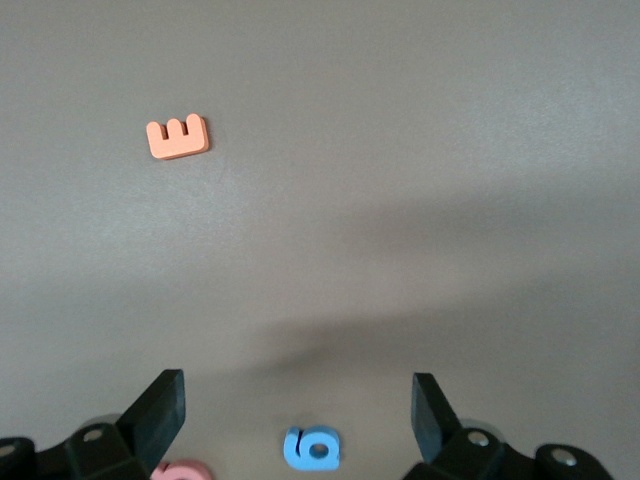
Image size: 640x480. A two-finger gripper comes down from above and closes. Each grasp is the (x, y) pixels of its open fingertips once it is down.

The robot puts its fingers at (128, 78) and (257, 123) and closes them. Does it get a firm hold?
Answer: No

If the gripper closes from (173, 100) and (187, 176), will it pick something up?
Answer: Yes

